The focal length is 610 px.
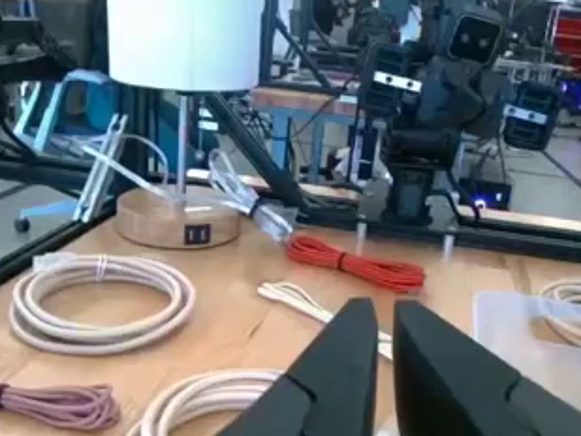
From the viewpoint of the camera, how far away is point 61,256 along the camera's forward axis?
59.1 centimetres

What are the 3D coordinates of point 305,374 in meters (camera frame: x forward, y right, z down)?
(0.075, 0.002, 0.019)

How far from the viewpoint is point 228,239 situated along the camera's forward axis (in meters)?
0.69

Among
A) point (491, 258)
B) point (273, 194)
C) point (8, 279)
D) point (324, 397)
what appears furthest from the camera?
point (273, 194)

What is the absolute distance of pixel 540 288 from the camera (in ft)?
2.10

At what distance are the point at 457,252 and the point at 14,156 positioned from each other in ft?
2.01

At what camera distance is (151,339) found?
47.5 centimetres

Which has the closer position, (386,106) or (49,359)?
(49,359)

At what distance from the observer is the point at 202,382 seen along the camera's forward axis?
1.362 feet

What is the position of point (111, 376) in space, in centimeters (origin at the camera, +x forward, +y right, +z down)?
(42.9, -12.2, 11.0)

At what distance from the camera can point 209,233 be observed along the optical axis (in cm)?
67.4

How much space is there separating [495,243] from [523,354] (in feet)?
1.11

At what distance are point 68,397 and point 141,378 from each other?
0.05 metres

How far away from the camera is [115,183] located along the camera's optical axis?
765mm

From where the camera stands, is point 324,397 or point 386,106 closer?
point 324,397

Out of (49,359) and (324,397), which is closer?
(324,397)

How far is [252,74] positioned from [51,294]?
29.9 centimetres

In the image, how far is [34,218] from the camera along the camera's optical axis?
2.344 feet

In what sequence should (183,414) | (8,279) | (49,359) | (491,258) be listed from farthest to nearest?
(491,258) > (8,279) > (49,359) > (183,414)

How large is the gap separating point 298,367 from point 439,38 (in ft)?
1.88

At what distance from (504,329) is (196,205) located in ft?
1.24

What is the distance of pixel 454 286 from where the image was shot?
0.63m

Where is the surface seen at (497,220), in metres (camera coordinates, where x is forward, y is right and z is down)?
(0.804, 0.278, 0.004)
